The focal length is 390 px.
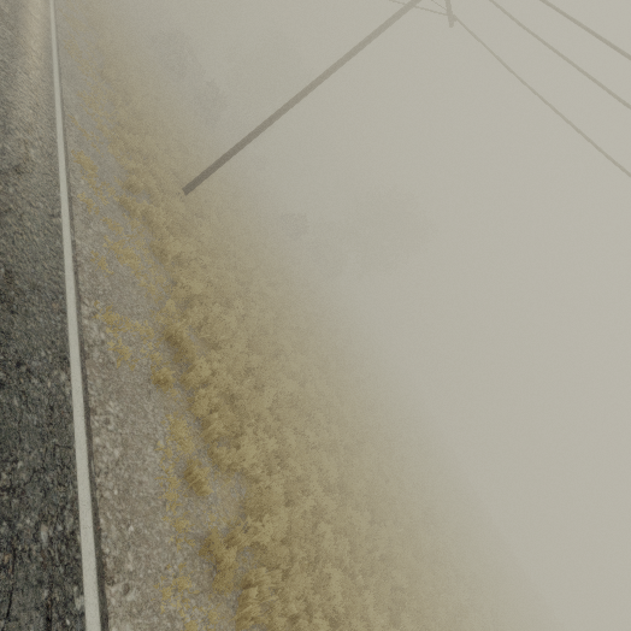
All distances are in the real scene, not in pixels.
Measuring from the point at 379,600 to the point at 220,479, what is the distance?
544 centimetres

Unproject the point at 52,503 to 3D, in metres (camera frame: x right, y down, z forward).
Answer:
(-2.84, 2.03, 4.05)

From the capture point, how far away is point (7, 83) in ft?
28.8

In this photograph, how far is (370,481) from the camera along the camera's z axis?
13239 millimetres

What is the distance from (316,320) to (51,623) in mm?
20890

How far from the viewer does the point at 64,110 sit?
11082 mm

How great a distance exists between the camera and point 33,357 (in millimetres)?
4962

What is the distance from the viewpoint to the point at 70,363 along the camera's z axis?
216 inches

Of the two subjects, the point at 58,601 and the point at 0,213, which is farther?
the point at 0,213

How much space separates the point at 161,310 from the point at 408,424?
80.2 feet

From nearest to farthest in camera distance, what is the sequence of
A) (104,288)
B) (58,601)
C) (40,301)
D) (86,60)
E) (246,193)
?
(58,601) < (40,301) < (104,288) < (86,60) < (246,193)

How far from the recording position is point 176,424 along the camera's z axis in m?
6.84

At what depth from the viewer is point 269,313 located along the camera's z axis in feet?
50.9

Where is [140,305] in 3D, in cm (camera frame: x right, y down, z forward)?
(-380, -21, 830)

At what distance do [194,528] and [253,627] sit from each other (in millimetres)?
1681

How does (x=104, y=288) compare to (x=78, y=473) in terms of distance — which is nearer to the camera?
(x=78, y=473)

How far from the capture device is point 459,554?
19.1m

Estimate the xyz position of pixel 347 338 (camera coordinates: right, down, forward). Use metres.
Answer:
(2.48, 1.88, 30.37)

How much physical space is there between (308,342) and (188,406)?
11417 mm

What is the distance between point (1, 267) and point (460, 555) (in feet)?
68.7

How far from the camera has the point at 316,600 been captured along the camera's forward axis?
709 cm

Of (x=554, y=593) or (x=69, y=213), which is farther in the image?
(x=554, y=593)

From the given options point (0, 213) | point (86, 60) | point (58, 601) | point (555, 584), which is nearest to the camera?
point (58, 601)
